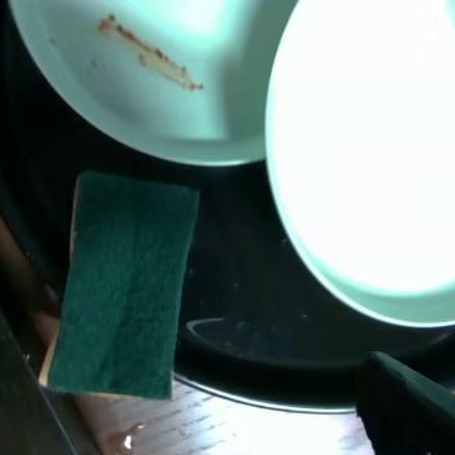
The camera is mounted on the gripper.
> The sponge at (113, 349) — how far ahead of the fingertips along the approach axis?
Only counting the approach direction, the sponge at (113, 349) is forward of the fingertip plane by 0.053 m.
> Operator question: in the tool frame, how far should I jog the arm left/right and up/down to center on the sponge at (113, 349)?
In the end effector's frame, pointing the fingers straight at the sponge at (113, 349) calls for a shift of 0.025 m to the left and 0.041 m down.
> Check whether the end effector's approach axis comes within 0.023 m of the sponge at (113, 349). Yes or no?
No
